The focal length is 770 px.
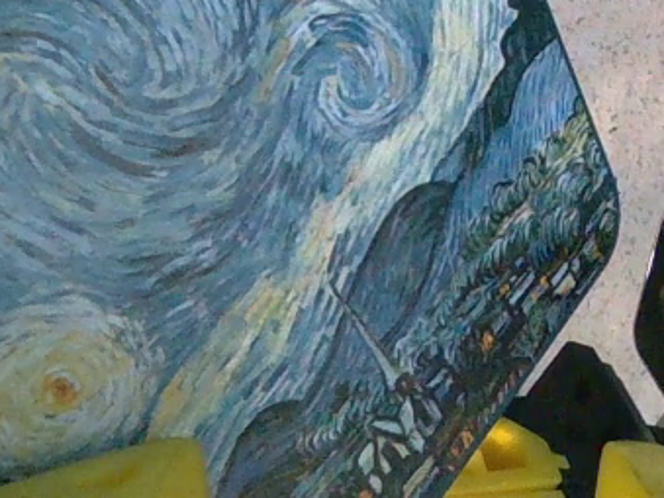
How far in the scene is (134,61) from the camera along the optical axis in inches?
3.65

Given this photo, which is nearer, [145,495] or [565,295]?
[145,495]

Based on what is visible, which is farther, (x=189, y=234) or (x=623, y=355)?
(x=623, y=355)

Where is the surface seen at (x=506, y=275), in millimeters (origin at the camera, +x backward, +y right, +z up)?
(-138, 32, -5)

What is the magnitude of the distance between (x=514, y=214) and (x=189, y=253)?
0.214ft

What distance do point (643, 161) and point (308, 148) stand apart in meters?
0.241

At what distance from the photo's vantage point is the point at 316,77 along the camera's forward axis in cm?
10.9

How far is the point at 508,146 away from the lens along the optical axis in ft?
0.448

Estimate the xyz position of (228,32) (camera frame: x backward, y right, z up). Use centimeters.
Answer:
(-10.0, -1.4, 2.9)

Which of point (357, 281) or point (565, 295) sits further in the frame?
point (565, 295)

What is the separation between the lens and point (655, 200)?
0.315 m

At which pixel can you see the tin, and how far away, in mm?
(157, 83), 95 mm

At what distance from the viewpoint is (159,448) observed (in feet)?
0.290

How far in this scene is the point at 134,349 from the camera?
0.095m

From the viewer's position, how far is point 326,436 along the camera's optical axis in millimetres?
114

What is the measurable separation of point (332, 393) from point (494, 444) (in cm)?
7.5

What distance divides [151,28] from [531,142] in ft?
0.250

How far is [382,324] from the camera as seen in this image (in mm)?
120
